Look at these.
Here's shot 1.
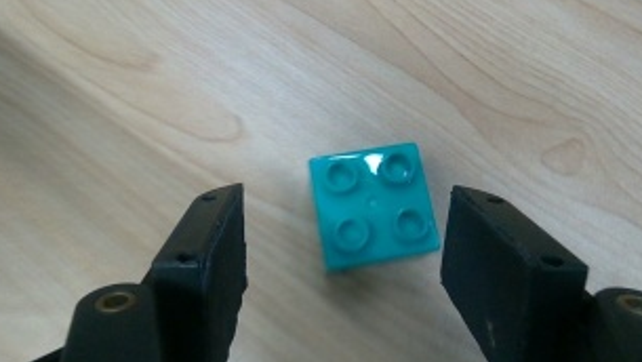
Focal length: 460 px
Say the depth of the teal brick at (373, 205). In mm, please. approximately 135 mm
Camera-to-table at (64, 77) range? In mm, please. approximately 159 mm
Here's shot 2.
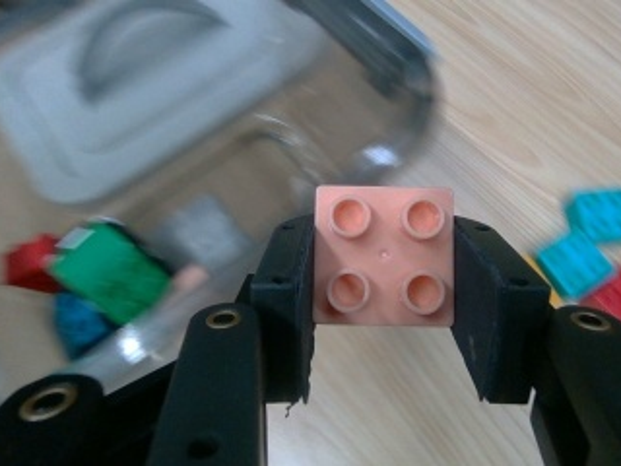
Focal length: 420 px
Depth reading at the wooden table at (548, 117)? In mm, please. approximately 288 mm
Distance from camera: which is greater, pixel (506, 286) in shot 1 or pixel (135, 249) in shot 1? pixel (135, 249) in shot 1
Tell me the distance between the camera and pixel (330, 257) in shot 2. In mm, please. approximately 105 mm
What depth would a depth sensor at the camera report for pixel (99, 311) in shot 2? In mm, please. approximately 236 mm
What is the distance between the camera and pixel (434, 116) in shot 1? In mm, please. approximately 156 mm
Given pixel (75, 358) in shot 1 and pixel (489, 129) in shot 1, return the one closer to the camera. pixel (75, 358) in shot 1
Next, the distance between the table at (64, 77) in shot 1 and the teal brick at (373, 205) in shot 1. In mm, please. approximately 117 mm
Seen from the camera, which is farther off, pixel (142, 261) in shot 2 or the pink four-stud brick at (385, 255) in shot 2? pixel (142, 261) in shot 2
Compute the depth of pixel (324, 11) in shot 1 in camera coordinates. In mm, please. approximately 167 mm
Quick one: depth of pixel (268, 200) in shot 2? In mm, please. approximately 286 mm
